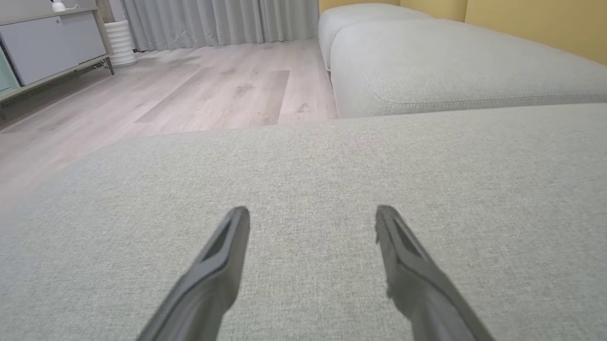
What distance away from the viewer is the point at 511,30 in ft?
3.598

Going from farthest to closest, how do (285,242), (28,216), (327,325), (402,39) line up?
(402,39) > (28,216) > (285,242) > (327,325)

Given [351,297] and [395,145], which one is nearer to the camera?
[351,297]

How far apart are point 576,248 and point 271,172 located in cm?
22.8

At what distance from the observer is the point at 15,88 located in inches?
68.17

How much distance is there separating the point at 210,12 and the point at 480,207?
370.9 cm

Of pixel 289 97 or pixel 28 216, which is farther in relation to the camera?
pixel 289 97

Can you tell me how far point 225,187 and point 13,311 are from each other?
0.529 feet

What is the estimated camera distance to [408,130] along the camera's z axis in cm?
35.5

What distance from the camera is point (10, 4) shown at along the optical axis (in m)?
2.034

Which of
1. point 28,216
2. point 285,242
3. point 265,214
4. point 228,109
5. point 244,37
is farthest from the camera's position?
point 244,37

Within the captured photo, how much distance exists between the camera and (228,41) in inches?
137.38

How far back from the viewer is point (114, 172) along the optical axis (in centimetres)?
34.3

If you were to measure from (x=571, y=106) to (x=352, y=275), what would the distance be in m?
0.404

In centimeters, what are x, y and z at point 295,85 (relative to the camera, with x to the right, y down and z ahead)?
(-4.7, -50.4, 194.1)

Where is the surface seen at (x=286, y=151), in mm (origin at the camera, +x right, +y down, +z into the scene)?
(-17, -19, 333)

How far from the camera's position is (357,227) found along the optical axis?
0.216 metres

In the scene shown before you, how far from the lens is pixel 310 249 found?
8.05 inches

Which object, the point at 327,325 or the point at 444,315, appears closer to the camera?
the point at 444,315

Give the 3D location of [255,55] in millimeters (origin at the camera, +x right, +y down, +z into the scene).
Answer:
(-414, -997, 2853)

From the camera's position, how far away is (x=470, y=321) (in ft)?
0.210

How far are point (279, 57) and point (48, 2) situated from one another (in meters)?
1.709

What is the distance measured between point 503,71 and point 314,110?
3.214ft
